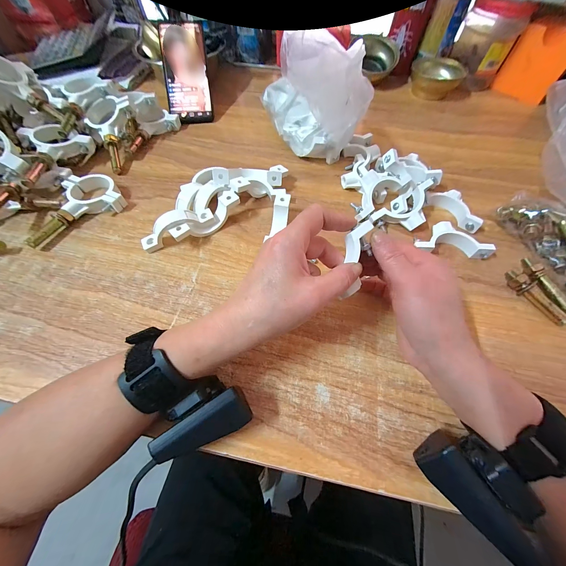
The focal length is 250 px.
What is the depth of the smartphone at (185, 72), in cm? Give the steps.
Edge pixels: (179, 22), (192, 123)
Physical size across the line of sight: about 17.5 cm
Apparent size = sqrt((192 - 179)^2 + (123 - 22)^2) = 102 px
Depth = focal length * physical size / apparent size = 250 * 17.5 / 102 = 42.9 cm
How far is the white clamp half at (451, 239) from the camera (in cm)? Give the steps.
Edge pixels: (415, 240), (494, 253)
Physical size across the line of sight: about 9.6 cm
Apparent size = sqrt((494 - 415)^2 + (253 - 240)^2) = 80 px
Depth = focal length * physical size / apparent size = 250 * 9.6 / 80 = 30.0 cm
